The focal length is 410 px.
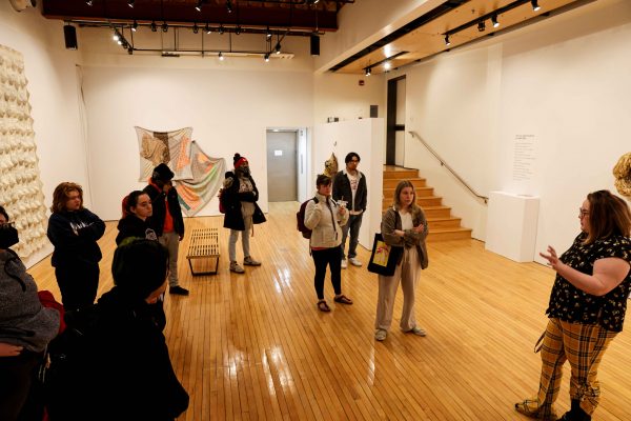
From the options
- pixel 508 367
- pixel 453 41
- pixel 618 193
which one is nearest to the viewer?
pixel 508 367

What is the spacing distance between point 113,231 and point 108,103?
298 centimetres

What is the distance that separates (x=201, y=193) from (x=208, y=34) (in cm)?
380

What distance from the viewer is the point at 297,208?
11234 mm

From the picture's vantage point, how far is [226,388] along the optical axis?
3.07 meters

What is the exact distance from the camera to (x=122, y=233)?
3520 millimetres

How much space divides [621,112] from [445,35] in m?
2.93

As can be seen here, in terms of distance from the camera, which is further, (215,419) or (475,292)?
(475,292)

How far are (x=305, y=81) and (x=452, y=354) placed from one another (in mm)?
8483

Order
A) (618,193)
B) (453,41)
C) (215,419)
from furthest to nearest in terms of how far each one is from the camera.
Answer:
(453,41) > (618,193) > (215,419)

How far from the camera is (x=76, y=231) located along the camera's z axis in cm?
330

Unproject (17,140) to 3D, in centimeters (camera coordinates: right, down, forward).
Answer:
(-423, -99, 578)

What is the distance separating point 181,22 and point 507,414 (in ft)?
26.2

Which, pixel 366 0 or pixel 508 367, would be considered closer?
pixel 508 367

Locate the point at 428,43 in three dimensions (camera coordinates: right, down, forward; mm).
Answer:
(2078, -3064, 7477)

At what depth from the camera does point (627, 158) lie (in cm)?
466

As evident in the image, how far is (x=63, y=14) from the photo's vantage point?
714cm

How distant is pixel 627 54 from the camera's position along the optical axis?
16.4 ft

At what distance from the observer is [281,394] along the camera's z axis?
119 inches

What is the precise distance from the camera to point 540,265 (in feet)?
20.5

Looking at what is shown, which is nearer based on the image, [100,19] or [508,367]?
[508,367]

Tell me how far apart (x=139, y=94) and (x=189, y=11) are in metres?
2.76

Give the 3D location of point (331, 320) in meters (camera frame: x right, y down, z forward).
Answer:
(0.17, 1.16, 4.28)
